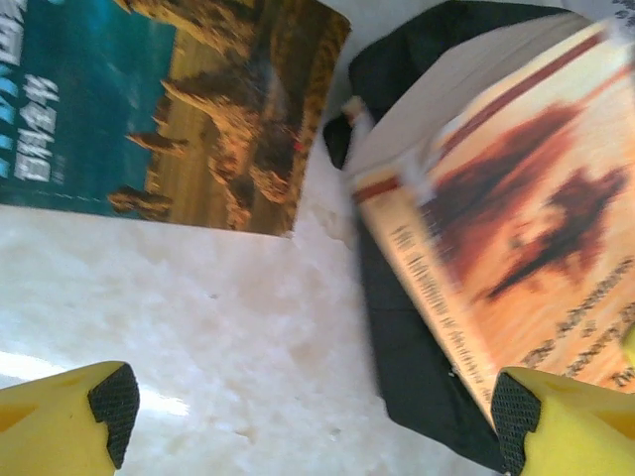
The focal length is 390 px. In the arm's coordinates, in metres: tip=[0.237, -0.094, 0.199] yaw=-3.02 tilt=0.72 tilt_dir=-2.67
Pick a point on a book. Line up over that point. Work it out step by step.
Book: pixel (169, 111)
Going straight down, the gripper lands at: (117, 242)
Offset right in the picture: about 0.033 m
Offset up in the picture: about 0.078 m
Picture right, in the arm's axes = (cos(yaw), sin(yaw)) = (cos(-3.02), sin(-3.02)) = (-0.993, -0.121)
Picture up, in the arm's axes = (-sin(yaw), cos(yaw)) = (0.121, -0.993)
Move = offset right * picture right + offset up * picture up = 0.033 * (-0.993, -0.121) + 0.078 * (0.121, -0.993) = (-0.023, -0.081) m
New position = tip + move = (0.237, -0.094) + (-0.023, -0.081) = (0.214, -0.175) m
Length of the move = sqrt((-0.023)^2 + (-0.081)^2) = 0.084 m
Lined up to begin with (within 0.02 m)? 0.084 >= 0.02, so no
